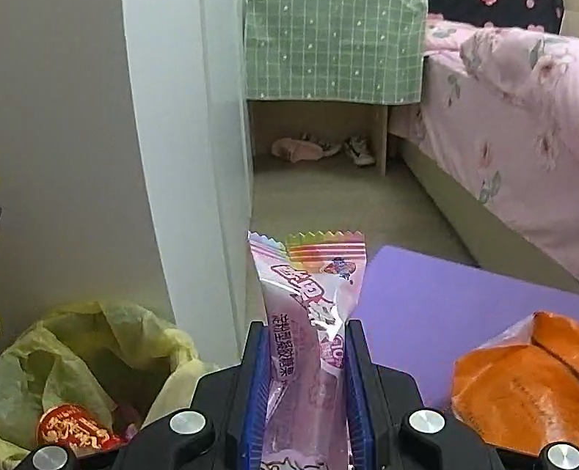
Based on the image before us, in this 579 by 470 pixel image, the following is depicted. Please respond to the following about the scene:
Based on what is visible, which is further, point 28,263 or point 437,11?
point 437,11

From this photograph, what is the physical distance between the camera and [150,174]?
38.7 centimetres

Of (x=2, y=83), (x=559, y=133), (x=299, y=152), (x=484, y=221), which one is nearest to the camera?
(x=2, y=83)

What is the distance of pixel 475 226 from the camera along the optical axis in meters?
1.27

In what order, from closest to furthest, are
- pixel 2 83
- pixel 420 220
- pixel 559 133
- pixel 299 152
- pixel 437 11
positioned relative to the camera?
pixel 2 83 → pixel 559 133 → pixel 420 220 → pixel 437 11 → pixel 299 152

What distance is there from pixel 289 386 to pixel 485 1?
2161 mm

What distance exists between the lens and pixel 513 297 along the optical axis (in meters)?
0.42

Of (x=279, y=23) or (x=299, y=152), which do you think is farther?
(x=299, y=152)

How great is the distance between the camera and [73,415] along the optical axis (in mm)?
361

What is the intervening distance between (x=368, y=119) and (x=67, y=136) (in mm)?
1842

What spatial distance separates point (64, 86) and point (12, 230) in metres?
0.16

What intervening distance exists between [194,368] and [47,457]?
0.31m

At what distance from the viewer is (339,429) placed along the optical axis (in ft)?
0.34

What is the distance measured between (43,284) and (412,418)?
1.436 feet

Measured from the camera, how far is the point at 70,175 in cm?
36.5

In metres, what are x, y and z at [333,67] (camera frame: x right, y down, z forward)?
(0.168, -0.650, 1.675)

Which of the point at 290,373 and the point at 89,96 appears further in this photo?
the point at 89,96

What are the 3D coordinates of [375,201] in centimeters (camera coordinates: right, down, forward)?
(33.2, -13.0, 174.2)

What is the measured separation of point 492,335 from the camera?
37.6 centimetres

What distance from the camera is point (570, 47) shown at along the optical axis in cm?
66.3

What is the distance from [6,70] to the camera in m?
0.31

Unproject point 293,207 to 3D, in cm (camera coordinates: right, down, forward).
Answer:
(1.7, -10.7, 174.9)

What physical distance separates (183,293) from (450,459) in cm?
46.4
